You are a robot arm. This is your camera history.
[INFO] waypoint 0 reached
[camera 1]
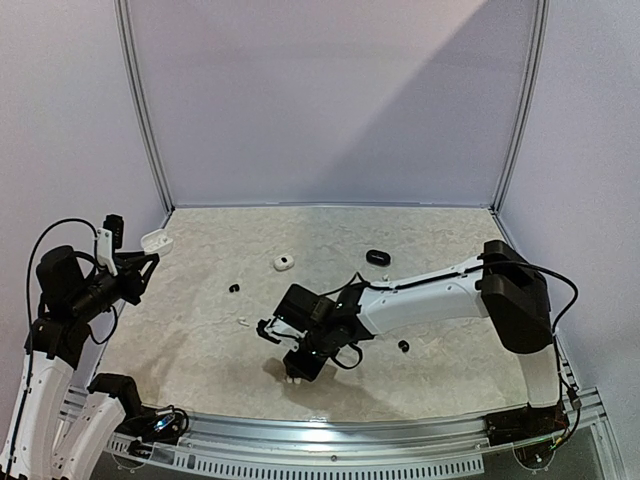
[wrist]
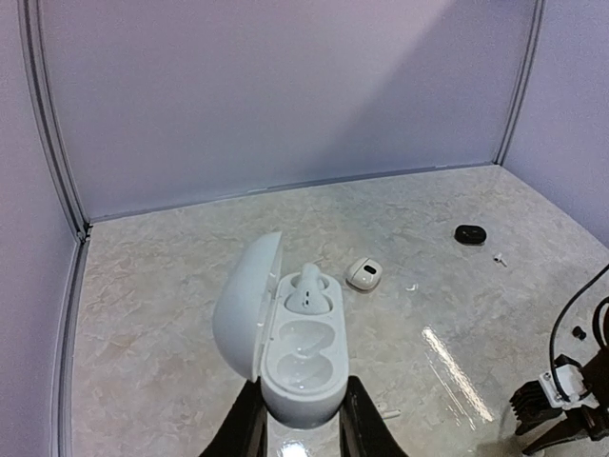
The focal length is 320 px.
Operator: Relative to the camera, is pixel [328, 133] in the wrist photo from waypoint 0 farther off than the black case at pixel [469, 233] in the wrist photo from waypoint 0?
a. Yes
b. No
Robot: a
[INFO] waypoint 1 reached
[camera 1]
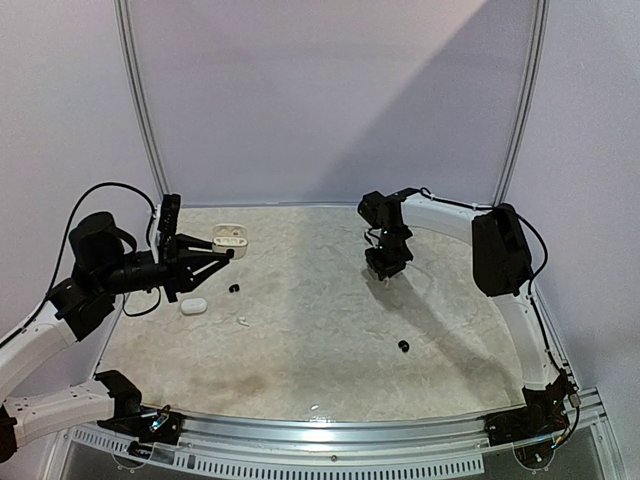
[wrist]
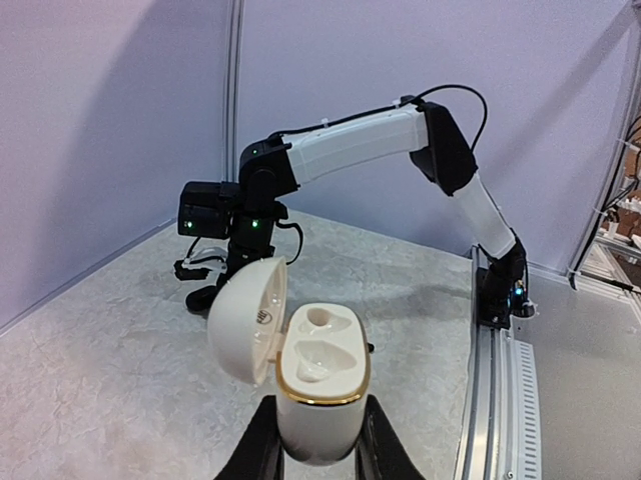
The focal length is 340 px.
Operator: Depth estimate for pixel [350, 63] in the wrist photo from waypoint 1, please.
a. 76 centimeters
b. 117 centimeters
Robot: a
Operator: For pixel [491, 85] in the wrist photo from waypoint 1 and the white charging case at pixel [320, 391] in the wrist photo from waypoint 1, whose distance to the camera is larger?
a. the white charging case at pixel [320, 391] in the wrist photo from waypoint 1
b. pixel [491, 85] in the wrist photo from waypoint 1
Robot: b
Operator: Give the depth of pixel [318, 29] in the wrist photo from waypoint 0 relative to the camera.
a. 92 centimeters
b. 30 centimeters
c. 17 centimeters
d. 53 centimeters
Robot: d
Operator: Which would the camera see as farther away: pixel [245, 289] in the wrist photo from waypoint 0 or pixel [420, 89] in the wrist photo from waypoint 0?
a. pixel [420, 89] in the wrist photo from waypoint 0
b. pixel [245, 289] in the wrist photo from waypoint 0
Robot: a
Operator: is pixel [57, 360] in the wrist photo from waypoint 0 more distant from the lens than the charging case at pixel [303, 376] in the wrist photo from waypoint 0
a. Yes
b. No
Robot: a
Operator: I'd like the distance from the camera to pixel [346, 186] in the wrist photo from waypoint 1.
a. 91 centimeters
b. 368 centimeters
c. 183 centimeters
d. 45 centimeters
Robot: a
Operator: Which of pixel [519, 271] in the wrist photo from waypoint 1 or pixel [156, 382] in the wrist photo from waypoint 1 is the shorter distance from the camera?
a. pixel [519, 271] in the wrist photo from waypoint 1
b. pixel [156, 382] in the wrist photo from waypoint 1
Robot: b
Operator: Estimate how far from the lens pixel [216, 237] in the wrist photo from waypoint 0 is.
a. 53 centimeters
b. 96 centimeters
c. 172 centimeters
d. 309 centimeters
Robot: a
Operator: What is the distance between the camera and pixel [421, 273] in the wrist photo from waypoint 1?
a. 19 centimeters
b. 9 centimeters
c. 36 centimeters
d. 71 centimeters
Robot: d
